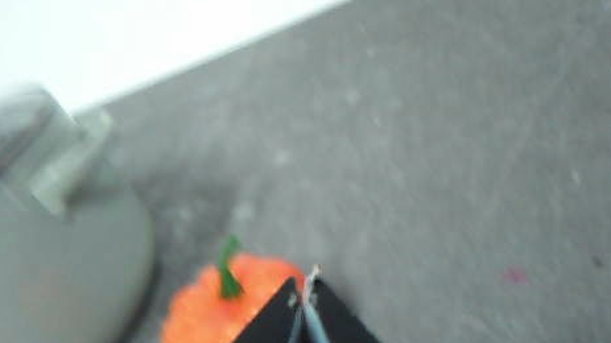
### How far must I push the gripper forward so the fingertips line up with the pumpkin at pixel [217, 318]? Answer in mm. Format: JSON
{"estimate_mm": 120}

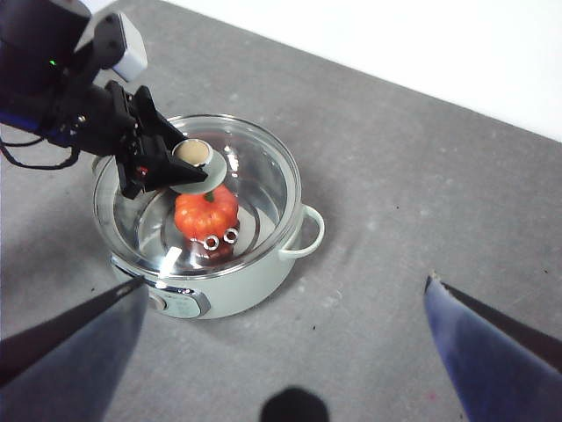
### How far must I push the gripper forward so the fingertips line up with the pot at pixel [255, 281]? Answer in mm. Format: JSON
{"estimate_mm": 275}

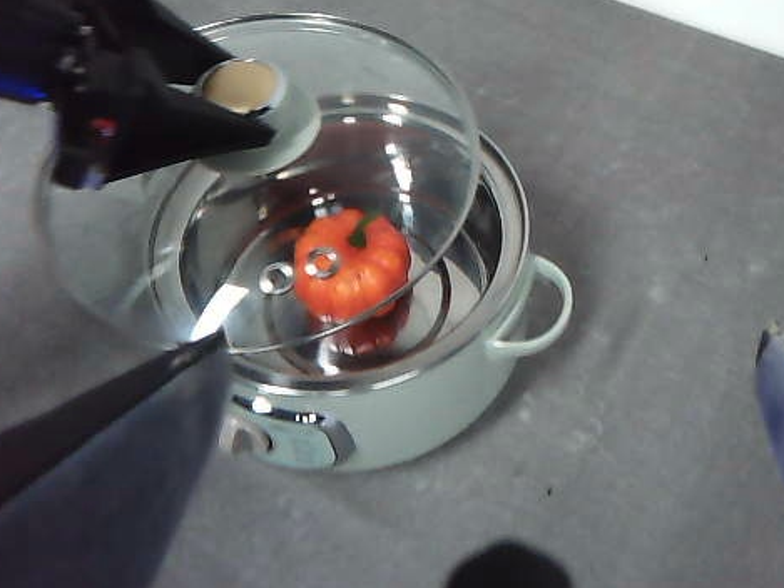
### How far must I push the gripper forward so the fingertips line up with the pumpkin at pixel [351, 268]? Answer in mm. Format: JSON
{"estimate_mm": 331}

